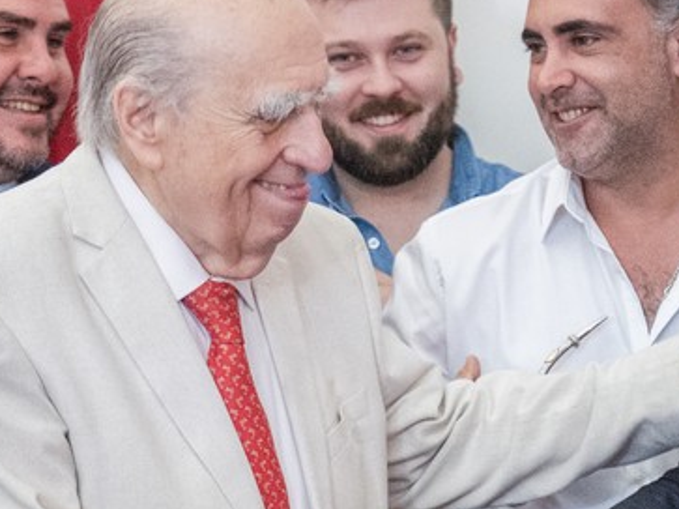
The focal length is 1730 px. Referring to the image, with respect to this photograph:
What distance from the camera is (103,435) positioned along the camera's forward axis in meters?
2.30

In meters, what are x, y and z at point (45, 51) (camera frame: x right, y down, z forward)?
(-0.60, -0.42, 3.60)

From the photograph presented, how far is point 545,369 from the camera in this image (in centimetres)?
314

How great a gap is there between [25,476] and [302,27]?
71cm

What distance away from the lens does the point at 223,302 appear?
2.47 m

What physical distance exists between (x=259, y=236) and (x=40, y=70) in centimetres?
127

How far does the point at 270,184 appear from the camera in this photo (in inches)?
96.6

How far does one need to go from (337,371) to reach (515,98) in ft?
6.00

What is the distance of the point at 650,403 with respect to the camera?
2.80m

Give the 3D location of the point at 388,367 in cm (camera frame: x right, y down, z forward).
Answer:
(8, 18, 275)

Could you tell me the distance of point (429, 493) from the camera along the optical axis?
282cm

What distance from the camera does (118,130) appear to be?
243cm

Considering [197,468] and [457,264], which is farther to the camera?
[457,264]

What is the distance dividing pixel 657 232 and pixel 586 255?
15 centimetres

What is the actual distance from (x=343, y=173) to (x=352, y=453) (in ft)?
4.75

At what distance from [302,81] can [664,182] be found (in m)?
1.13

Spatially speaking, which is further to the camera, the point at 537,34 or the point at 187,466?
the point at 537,34

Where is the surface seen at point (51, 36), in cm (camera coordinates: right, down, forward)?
(-60, -45, 365)

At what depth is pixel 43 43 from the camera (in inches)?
142

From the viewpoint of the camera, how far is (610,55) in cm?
336

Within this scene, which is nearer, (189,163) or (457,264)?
(189,163)
